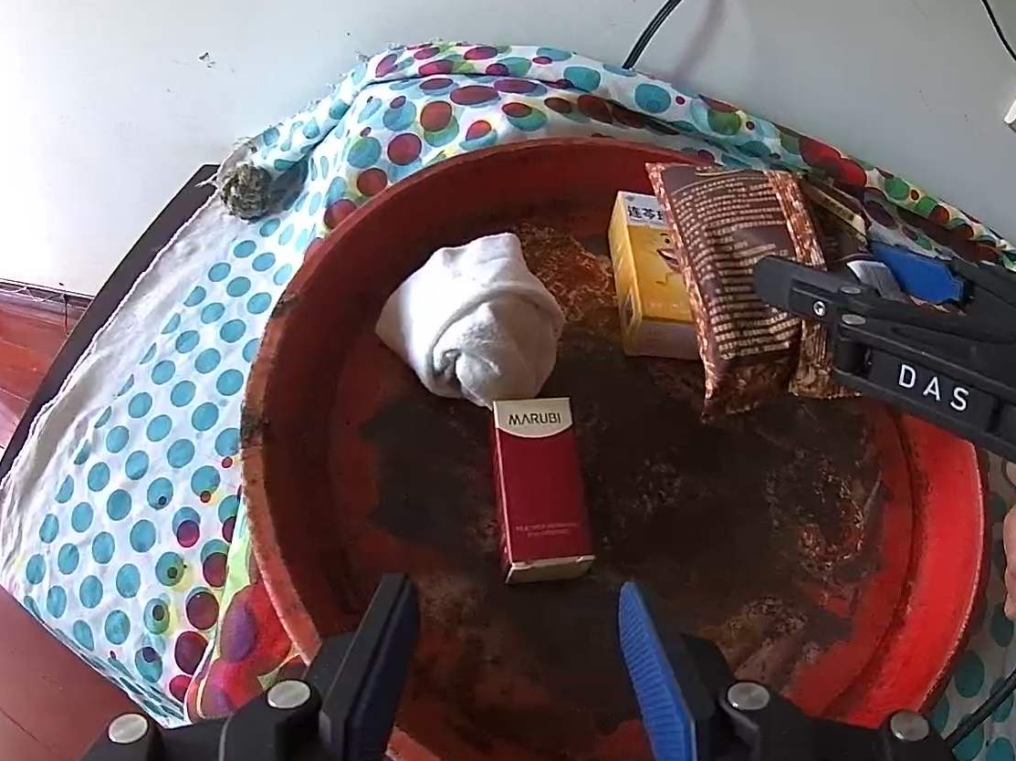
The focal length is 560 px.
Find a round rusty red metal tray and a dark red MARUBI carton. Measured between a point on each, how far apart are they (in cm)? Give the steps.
Round rusty red metal tray: at (947, 538), depth ≈ 20.6 cm
Dark red MARUBI carton: at (541, 488), depth ≈ 19.0 cm
Difference across the image ≈ 20.0 cm
Depth difference = 20.6 − 19.0 = 1.6 cm
Total distance = √(difference across the image² + depth difference²) = √(20.0² + 1.6²) = 20.1 cm
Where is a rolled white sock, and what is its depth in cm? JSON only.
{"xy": [473, 328], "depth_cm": 19.5}
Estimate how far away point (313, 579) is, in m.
0.178
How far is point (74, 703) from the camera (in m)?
0.570
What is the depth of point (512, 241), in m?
0.232
